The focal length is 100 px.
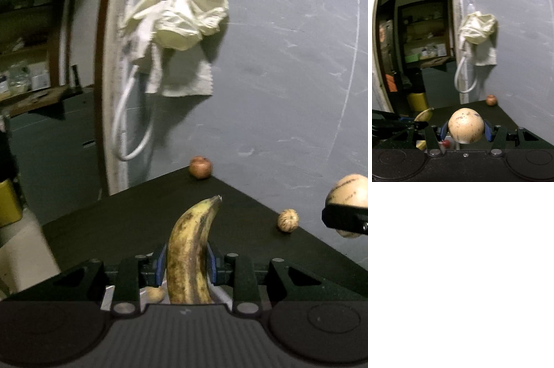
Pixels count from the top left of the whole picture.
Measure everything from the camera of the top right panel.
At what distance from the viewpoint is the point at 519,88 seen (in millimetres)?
401

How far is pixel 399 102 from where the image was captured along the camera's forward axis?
149.8cm

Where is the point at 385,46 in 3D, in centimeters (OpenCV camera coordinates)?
(-115.7, -67.7, 114.4)

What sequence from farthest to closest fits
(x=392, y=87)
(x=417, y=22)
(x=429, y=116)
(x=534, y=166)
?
1. (x=417, y=22)
2. (x=392, y=87)
3. (x=429, y=116)
4. (x=534, y=166)

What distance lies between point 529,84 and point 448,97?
109.9cm

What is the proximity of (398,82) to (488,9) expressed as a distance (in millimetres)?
1477

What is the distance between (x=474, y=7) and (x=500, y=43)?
16.01 inches

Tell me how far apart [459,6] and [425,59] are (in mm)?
1452

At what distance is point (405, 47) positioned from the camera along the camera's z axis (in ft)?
5.571

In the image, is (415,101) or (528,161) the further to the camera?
(415,101)

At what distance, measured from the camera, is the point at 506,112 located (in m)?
0.531

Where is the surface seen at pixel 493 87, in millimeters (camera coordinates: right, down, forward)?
(191, -24, 630)

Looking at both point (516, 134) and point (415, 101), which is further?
point (415, 101)

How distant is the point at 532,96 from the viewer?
0.336 m

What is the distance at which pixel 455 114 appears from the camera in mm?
131

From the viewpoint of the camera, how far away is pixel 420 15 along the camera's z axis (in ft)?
5.011

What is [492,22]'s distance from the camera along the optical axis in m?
0.421
